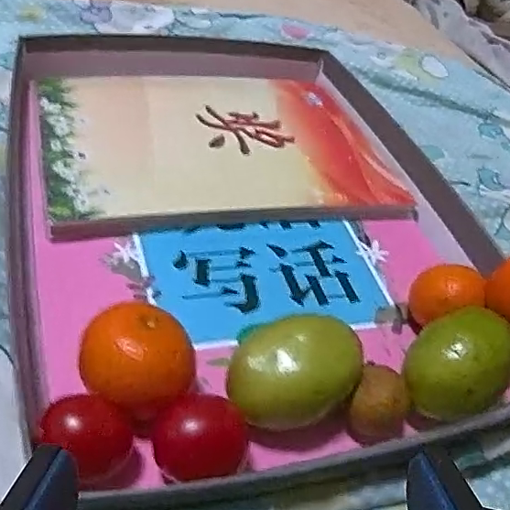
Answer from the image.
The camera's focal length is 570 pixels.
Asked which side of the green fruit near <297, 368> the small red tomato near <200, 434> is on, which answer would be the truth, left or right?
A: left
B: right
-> A
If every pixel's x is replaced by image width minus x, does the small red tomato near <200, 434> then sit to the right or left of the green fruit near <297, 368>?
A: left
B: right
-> B
